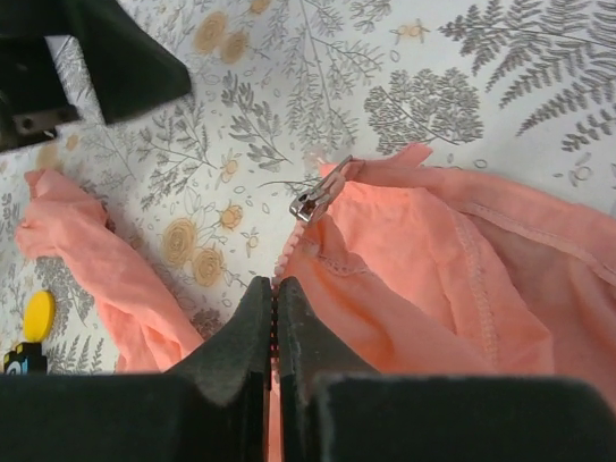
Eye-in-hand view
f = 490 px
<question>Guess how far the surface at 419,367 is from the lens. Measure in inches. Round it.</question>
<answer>Around 7 inches</answer>
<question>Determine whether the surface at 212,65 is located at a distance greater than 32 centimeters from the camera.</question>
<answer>Yes</answer>
